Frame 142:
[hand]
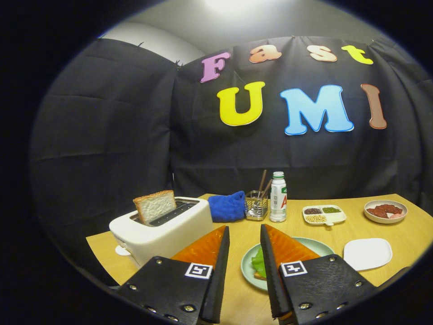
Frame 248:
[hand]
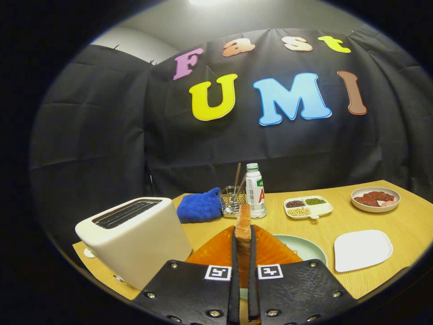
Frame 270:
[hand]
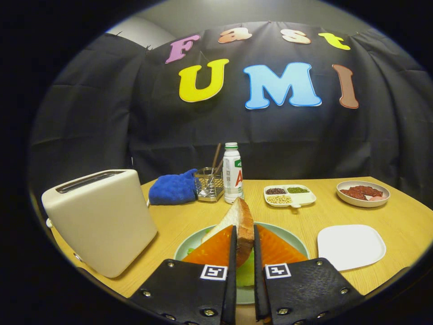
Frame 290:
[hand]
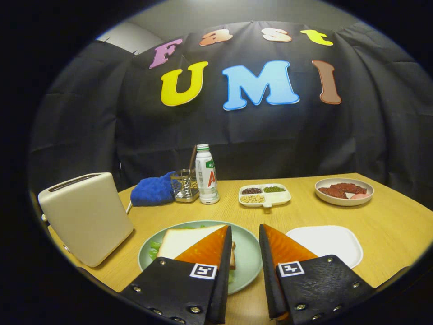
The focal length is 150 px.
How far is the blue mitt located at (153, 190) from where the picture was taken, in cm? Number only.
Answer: 47.8
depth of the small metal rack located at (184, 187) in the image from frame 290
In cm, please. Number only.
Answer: 48.9
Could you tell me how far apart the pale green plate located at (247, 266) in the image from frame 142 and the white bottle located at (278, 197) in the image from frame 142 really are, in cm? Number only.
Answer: 28.7
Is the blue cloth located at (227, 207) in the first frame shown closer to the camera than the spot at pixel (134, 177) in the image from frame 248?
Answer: yes
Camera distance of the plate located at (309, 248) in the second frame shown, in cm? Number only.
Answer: 20.9
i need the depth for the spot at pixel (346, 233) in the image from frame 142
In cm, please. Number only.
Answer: 26.0
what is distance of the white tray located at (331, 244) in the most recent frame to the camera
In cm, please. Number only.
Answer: 16.4
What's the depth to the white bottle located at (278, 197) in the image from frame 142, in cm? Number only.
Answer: 44.6
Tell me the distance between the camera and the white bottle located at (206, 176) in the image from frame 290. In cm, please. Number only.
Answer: 44.0
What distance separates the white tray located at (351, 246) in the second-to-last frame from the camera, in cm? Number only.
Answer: 13.7
